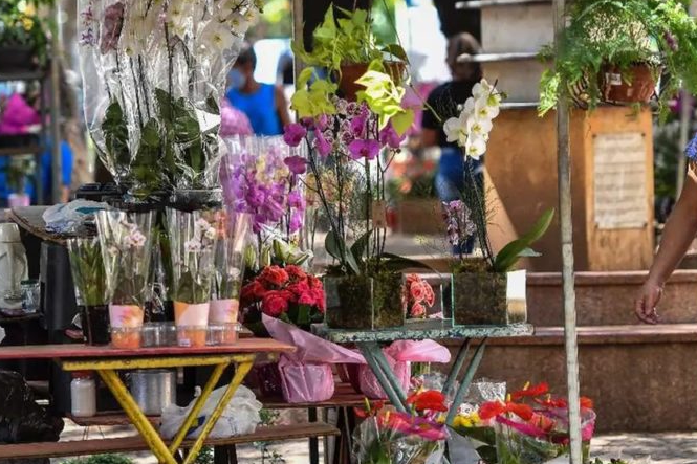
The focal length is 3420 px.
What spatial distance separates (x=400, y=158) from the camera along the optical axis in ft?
127

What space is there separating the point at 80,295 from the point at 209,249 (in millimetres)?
404

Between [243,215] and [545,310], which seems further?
[545,310]

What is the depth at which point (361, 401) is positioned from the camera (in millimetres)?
11383

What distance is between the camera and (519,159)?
58.8 ft

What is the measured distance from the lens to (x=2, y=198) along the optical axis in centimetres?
2592

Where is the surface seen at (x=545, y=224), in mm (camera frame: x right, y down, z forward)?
(617, -23, 10707)

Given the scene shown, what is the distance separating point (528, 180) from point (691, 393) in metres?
1.67

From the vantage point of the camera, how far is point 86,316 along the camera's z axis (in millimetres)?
9704

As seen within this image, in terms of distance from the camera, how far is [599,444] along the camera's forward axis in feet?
52.8

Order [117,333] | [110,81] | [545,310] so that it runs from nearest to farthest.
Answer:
1. [117,333]
2. [110,81]
3. [545,310]

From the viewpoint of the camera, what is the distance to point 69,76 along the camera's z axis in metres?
34.0

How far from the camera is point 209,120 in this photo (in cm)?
1130

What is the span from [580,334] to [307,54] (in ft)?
19.6

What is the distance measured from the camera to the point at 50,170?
86.7ft

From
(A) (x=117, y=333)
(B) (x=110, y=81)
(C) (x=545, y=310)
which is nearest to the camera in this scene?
(A) (x=117, y=333)

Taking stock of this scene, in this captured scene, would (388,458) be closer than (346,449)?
Yes

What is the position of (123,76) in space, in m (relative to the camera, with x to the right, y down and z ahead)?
(-0.74, -0.51, 11.20)

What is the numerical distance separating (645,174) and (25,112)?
9.12 metres

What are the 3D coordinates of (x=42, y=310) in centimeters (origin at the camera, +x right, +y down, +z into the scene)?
(-101, 26, 1133)

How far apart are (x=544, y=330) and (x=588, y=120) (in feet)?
3.78

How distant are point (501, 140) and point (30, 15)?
25.4 ft
